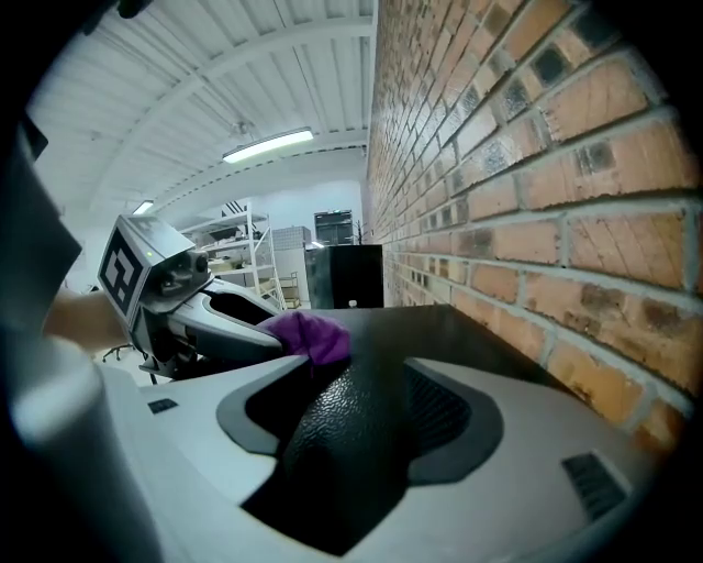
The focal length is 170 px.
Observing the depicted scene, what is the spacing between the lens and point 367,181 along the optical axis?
2.563m

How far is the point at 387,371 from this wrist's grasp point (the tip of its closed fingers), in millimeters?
76

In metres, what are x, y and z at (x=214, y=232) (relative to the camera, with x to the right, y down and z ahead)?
(-2.744, -0.881, 2.669)

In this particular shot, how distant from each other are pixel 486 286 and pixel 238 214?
9.224ft

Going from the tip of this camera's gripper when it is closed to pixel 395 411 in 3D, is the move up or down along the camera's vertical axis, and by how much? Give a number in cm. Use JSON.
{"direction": "down", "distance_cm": 5.1}

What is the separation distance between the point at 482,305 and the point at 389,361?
0.659 feet

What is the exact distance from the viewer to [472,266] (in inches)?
10.47

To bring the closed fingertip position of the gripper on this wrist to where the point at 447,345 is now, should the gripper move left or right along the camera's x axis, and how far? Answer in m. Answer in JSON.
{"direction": "right", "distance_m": 0.129}

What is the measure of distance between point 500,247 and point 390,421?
0.257m

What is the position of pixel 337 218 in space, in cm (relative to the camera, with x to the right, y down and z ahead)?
(-37.5, -146.4, 398.5)

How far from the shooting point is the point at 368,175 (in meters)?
2.293

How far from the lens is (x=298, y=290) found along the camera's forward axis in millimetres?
3749

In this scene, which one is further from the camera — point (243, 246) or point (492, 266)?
point (243, 246)

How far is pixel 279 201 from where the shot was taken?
3.757m

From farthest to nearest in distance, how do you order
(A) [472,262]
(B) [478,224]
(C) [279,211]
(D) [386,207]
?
(C) [279,211], (D) [386,207], (A) [472,262], (B) [478,224]

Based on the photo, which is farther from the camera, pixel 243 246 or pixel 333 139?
pixel 243 246

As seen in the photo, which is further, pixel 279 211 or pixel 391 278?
pixel 279 211

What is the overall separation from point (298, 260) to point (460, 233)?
12.369 feet

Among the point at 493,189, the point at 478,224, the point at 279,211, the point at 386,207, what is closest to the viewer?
the point at 493,189

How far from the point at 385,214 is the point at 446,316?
1.111 m

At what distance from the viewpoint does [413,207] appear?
563 millimetres

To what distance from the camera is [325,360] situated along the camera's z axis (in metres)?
0.159

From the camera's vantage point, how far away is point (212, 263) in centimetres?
222.1

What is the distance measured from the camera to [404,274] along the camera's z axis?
0.789m

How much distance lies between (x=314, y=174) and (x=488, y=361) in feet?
10.342

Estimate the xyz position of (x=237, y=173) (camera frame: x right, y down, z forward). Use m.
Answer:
(-2.202, -1.987, 2.482)

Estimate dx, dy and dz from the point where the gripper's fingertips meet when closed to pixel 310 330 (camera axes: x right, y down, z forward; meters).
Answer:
(-0.034, -0.001, 0.046)
